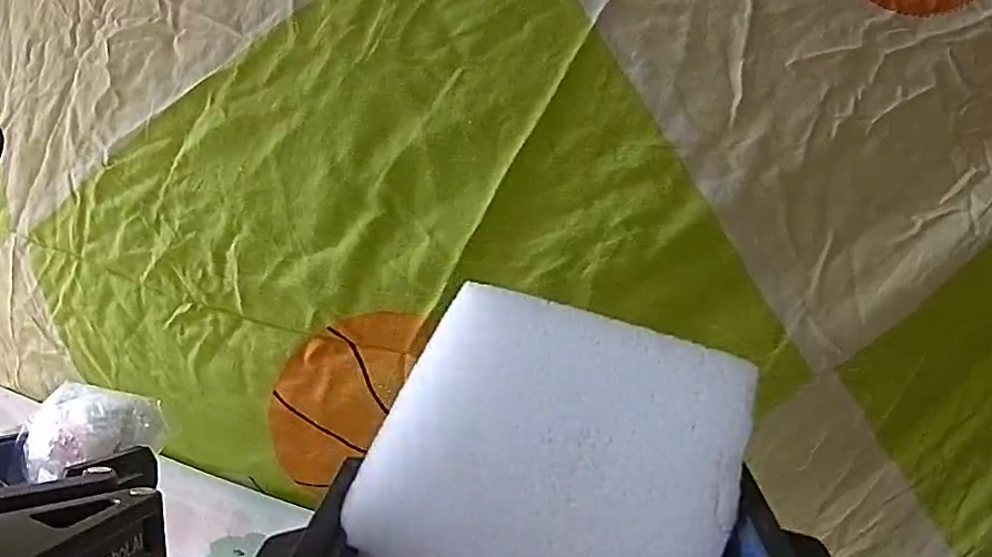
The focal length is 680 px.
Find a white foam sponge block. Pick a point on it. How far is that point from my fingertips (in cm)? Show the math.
Where the fingertips would meet: pixel (544, 483), depth ≈ 12.9 cm
White foam sponge block: pixel (553, 465), depth ≈ 10.2 cm
Forward = object depth - fingertip depth = 10.2 - 12.9 = -2.7 cm
Right of the fingertips ≈ 0.1 cm
Down from the fingertips ≈ -1.1 cm
Total distance = √(forward² + right² + down²) = √((-2.7)² + 0.1² + (-1.1)²) = 2.9 cm
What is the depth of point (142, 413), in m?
0.210
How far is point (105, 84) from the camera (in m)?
0.390
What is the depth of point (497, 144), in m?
0.376
